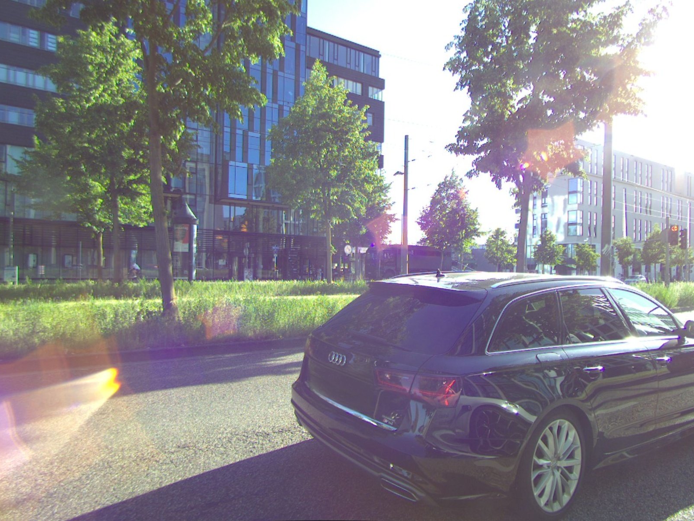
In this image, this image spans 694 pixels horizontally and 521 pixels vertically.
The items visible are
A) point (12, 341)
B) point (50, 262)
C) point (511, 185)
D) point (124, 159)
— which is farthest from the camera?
point (50, 262)

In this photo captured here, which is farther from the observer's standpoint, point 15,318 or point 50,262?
point 50,262

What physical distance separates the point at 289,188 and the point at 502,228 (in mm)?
34181

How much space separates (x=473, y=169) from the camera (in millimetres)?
13471

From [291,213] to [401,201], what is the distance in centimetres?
2719

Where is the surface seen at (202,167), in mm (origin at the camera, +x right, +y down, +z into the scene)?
(-15637, -9651, 45518)

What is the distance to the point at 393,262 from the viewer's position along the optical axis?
42.7 metres

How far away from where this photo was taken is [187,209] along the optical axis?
89.3ft

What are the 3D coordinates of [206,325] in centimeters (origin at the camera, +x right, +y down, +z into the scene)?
(-241, 107, 721)

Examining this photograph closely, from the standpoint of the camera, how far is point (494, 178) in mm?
13076

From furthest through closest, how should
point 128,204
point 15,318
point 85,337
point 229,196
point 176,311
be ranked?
point 229,196, point 128,204, point 176,311, point 15,318, point 85,337

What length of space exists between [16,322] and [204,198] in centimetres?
4144

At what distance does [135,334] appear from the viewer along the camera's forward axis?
6669 mm

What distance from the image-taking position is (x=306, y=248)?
49.7 m

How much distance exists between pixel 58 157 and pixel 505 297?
57.7 ft

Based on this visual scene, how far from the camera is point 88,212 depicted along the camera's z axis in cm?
2384

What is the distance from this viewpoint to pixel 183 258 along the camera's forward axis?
26.9 metres

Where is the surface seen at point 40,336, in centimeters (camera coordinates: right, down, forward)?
(-440, 104, 593)

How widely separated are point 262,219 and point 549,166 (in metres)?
36.4

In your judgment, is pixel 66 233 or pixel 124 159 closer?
pixel 124 159

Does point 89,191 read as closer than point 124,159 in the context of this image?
No

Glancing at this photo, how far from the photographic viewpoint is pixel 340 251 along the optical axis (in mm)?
52590

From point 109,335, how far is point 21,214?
3749 centimetres
